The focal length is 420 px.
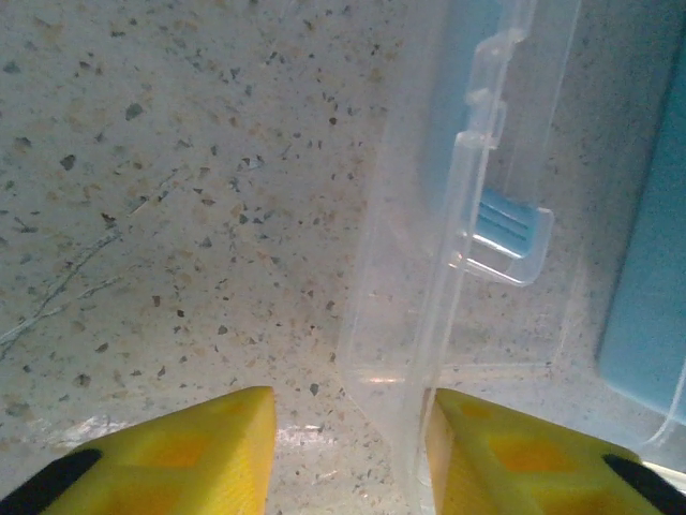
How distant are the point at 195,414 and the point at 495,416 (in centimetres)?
5.4

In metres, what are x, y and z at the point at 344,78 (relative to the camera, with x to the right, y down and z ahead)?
(0.001, -0.053, 0.124)

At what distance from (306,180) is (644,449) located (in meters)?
0.30

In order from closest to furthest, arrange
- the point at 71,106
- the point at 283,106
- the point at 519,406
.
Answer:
1. the point at 71,106
2. the point at 283,106
3. the point at 519,406

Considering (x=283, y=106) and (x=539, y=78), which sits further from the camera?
(x=539, y=78)

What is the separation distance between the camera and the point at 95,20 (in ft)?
0.30

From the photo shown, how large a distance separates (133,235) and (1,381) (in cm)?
4.4

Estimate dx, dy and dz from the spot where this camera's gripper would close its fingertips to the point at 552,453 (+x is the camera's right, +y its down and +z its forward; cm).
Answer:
(3.2, -0.3, -2.7)

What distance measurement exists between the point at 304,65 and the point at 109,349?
0.09 meters

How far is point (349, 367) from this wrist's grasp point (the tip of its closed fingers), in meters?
0.05

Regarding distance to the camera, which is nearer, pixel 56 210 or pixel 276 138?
pixel 56 210

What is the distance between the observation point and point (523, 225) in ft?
0.54

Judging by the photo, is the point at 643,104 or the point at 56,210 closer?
the point at 56,210

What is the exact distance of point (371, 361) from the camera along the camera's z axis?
0.15 meters

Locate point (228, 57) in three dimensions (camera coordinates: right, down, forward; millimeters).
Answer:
(-30, -52, 107)

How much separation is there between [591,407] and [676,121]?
152mm

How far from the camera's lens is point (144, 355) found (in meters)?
0.11

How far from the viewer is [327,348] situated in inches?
5.42

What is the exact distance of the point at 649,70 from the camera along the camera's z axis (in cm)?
19.9

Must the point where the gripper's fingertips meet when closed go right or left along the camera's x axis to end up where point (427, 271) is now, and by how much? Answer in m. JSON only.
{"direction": "right", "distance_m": 0.030}

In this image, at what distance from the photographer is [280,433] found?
0.442 ft

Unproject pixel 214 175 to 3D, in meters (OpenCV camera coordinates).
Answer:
(-0.034, -0.022, 0.111)

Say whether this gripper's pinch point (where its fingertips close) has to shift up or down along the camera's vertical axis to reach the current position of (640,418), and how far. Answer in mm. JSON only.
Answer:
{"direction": "down", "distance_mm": 69}

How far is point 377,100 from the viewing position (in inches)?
5.15

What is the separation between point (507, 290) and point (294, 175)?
0.11 meters

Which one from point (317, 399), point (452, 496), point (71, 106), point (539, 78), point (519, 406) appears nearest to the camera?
point (452, 496)

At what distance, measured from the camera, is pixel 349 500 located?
154 mm
